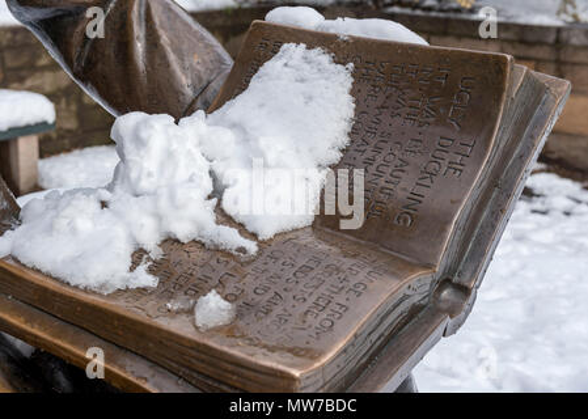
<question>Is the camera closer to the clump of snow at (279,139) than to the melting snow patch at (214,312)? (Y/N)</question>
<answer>N</answer>
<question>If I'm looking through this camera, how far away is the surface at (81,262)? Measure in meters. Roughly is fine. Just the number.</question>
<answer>1.7</answer>
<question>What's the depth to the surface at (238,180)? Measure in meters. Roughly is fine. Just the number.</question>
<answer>1.8</answer>
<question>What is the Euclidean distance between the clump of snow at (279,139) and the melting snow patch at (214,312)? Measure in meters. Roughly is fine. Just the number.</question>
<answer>0.4</answer>
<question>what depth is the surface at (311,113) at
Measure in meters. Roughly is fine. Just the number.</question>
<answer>1.9</answer>
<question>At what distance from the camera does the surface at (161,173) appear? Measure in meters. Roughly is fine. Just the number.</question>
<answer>1.8</answer>
